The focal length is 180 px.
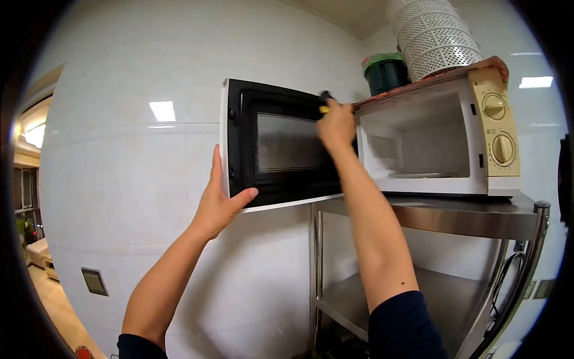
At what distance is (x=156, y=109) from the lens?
111.1 cm

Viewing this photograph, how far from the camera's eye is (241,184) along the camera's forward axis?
0.998 ft

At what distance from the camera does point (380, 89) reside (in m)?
0.403

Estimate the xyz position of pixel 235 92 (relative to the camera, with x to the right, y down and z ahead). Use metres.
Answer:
(-0.102, -0.158, 0.291)

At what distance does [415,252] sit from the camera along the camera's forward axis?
1.946 feet

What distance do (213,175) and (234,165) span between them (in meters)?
0.040

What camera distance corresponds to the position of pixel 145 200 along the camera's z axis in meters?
0.332

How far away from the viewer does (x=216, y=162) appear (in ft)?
0.969

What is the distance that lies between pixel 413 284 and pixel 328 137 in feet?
0.958

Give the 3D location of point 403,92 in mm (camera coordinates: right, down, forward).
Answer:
(261, -208, 340)

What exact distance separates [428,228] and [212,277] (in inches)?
20.65

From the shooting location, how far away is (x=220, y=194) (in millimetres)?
272

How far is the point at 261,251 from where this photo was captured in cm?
50.6

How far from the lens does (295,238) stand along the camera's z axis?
1.855 feet

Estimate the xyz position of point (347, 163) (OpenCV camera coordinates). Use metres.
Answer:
(0.095, -0.029, 0.306)
